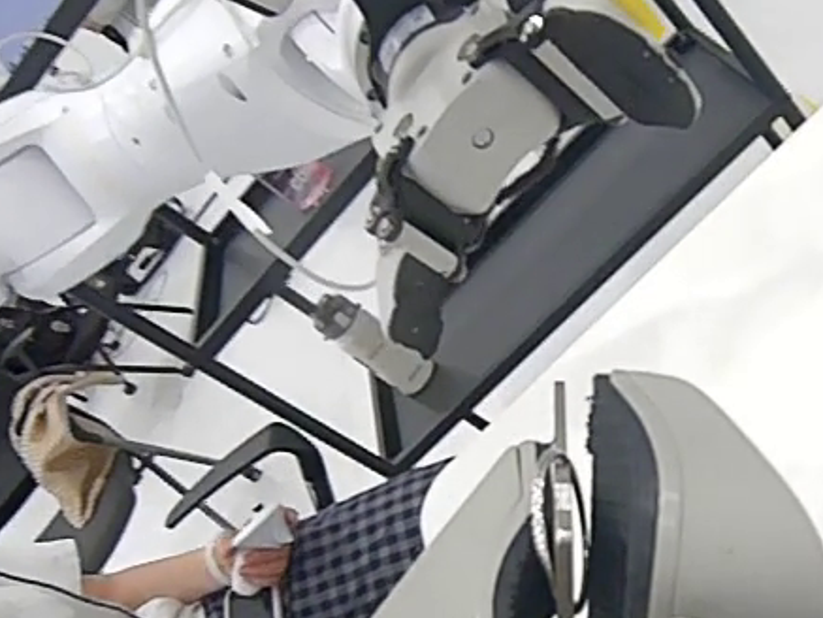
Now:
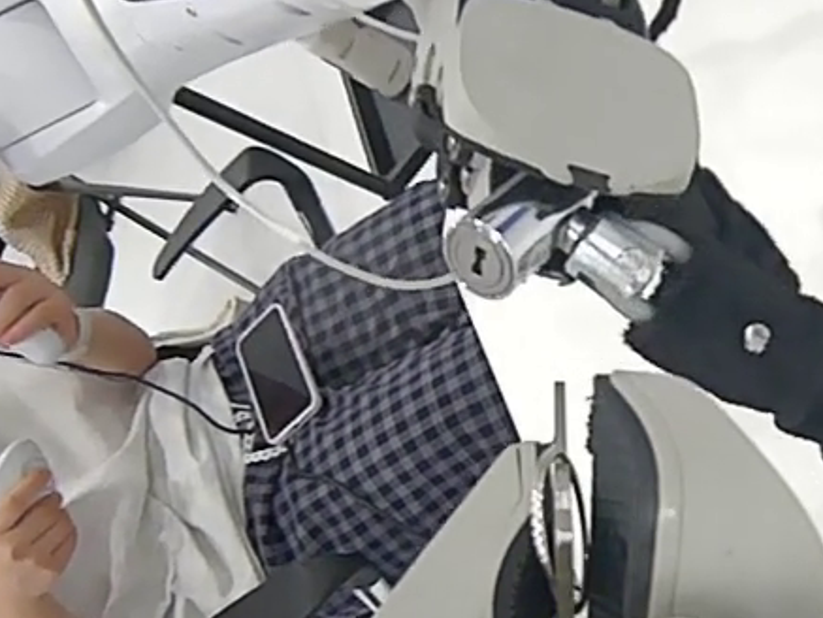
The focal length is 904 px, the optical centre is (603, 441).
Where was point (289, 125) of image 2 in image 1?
[313, 408]
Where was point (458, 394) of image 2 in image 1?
out of view
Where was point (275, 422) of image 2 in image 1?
out of view
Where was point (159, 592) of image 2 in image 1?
out of view
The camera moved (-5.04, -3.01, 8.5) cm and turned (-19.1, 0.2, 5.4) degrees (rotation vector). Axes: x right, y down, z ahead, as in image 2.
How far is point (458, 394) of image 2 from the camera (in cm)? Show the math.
Match in image 1: out of view, so can't triangulate
Depth by eye ≈ 81.6 cm
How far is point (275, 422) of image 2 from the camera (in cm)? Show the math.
Match in image 1: out of view, so can't triangulate
Depth by eye ≈ 91.5 cm
